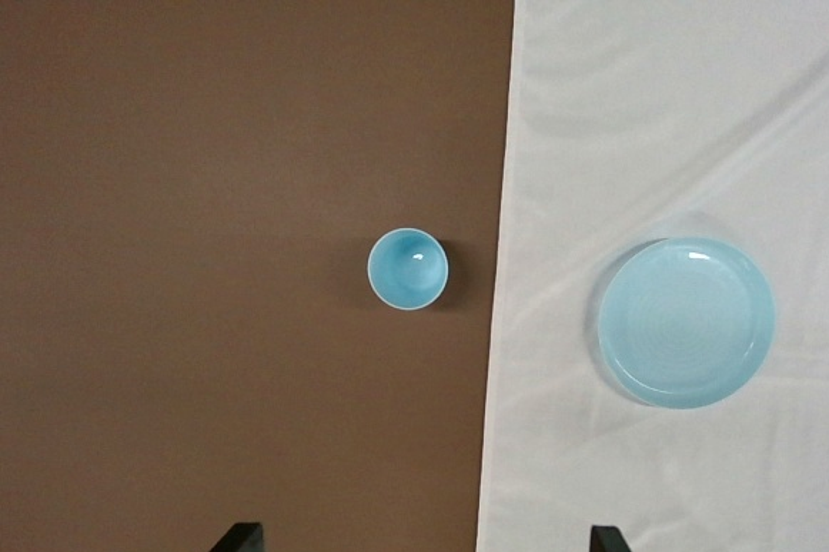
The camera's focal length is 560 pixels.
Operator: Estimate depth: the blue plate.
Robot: Around 0.595 metres.
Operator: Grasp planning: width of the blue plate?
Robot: Around 0.190 metres.
